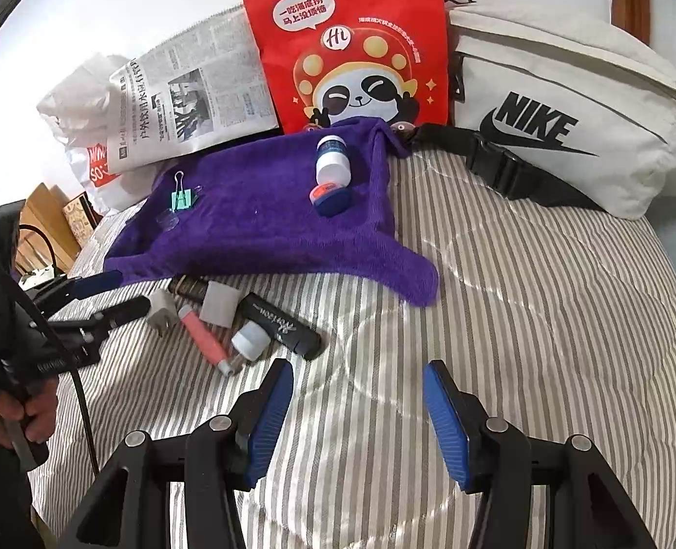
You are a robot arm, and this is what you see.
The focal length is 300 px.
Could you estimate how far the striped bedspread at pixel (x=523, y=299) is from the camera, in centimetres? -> 19.3 cm
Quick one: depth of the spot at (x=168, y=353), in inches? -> 9.2 in
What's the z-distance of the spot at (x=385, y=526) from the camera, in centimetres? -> 12.2 cm
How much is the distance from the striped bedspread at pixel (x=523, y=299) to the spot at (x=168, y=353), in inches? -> 11.8 in
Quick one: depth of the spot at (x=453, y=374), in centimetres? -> 17.2 cm
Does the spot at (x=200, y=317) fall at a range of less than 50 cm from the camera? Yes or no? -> yes
